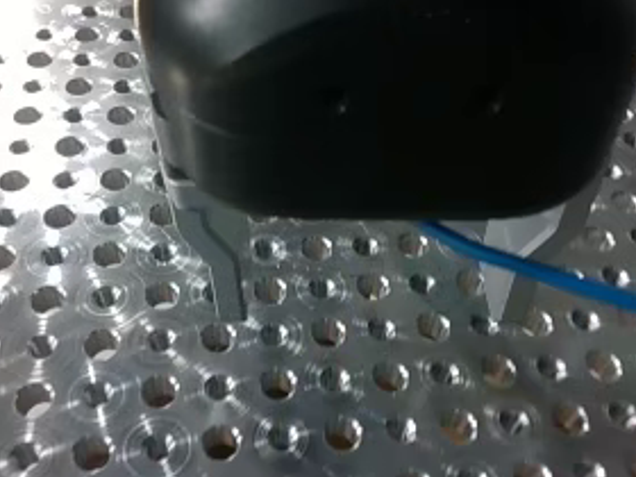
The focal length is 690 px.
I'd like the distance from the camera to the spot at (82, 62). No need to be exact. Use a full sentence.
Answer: Along the camera's viewing axis, the spot at (82, 62) is 9 inches out.
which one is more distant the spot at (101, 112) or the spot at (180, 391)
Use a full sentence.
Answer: Between the spot at (101, 112) and the spot at (180, 391), the more distant from the lens is the spot at (101, 112).
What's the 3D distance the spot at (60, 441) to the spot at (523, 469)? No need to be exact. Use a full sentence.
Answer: The direct distance between the spot at (60, 441) and the spot at (523, 469) works out to 4 inches.
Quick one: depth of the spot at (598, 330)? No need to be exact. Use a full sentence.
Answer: From where the picture was taken, the spot at (598, 330) is about 7 inches away.
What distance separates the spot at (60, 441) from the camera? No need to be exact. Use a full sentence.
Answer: The distance from the camera to the spot at (60, 441) is 6 inches.
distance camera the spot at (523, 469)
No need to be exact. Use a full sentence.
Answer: The z-distance from the camera to the spot at (523, 469) is 6 inches.
